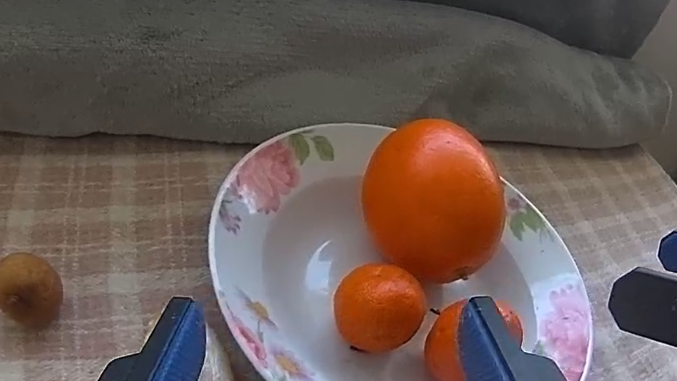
A grasp on the large orange located at x=431, y=189 requires a jaw opening of about 2.4 inches.
The depth at the white floral plate is 9.4 inches.
The distance from the camera to the large orange located at x=431, y=189 is 8.7 inches.
